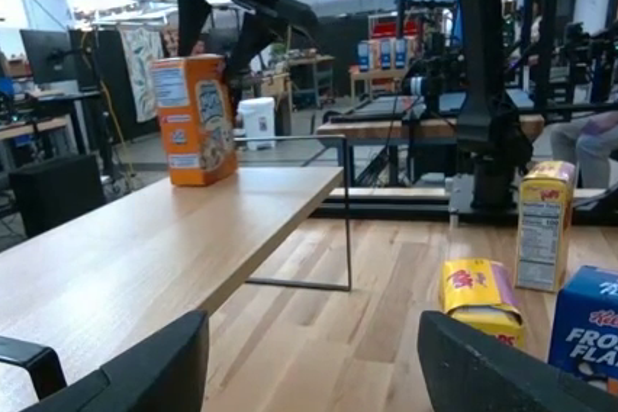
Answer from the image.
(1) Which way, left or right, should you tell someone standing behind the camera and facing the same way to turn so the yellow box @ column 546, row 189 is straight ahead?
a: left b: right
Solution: b
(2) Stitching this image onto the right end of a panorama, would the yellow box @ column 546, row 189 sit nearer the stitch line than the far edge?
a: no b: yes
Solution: a
